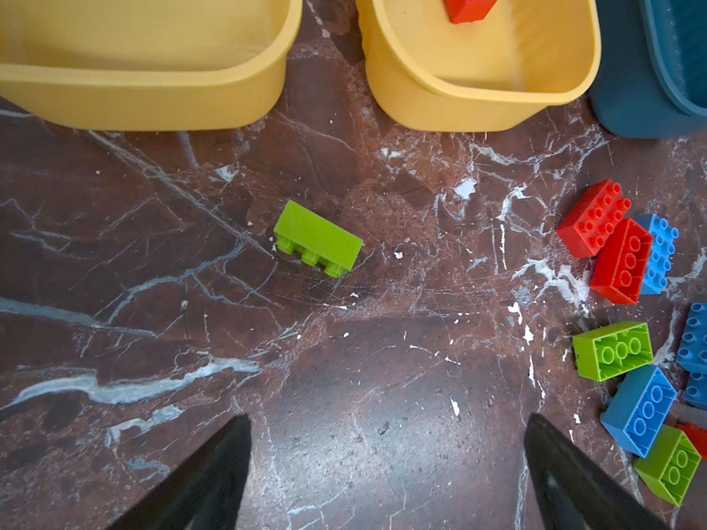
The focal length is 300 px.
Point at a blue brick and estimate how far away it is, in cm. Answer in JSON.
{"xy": [634, 416], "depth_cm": 24.8}
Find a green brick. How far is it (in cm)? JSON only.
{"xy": [328, 245], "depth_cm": 17.3}
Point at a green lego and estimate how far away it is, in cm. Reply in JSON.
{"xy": [667, 470], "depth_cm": 25.4}
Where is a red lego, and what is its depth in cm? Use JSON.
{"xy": [587, 227], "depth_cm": 25.2}
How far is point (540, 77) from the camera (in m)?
0.242
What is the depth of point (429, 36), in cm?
23.8
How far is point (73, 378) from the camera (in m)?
0.159
